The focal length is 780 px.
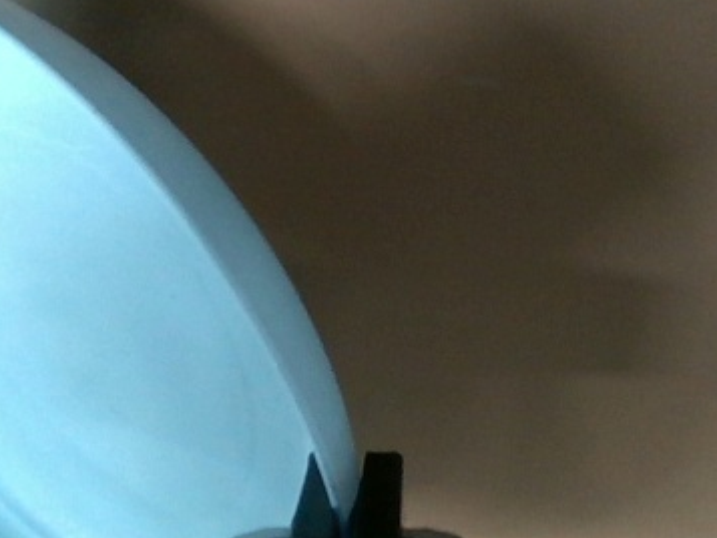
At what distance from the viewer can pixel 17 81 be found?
0.166 m

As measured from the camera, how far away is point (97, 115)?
12.8 cm

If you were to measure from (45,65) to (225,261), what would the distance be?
0.044m

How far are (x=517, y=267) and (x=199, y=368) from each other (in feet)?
0.254

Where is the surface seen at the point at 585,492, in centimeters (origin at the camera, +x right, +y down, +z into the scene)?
(6.2, 6.1, 21.4)

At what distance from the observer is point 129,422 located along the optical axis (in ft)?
0.692

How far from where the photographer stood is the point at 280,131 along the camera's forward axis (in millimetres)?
186

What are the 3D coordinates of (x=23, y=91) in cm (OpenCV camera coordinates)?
(-7.1, -3.8, 16.7)

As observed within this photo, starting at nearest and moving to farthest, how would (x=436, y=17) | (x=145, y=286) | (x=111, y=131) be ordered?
(x=111, y=131) < (x=436, y=17) < (x=145, y=286)

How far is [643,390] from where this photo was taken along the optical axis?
184 millimetres

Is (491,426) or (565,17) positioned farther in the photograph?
(491,426)

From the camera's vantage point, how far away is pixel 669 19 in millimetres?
132

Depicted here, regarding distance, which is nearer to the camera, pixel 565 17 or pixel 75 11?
pixel 565 17

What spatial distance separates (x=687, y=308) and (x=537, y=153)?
0.047 m

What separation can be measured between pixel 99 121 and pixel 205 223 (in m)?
0.024

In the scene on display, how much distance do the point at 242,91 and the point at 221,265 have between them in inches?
2.70

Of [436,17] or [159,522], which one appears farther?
[159,522]

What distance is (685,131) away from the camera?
0.143 meters

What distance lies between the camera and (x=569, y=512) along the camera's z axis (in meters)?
0.222

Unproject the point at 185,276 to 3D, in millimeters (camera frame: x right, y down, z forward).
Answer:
(-37, 1, 173)

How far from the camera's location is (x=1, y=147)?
0.181 meters

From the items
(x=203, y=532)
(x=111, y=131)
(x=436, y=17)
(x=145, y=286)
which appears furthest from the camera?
(x=203, y=532)

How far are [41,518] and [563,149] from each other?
17.9 centimetres
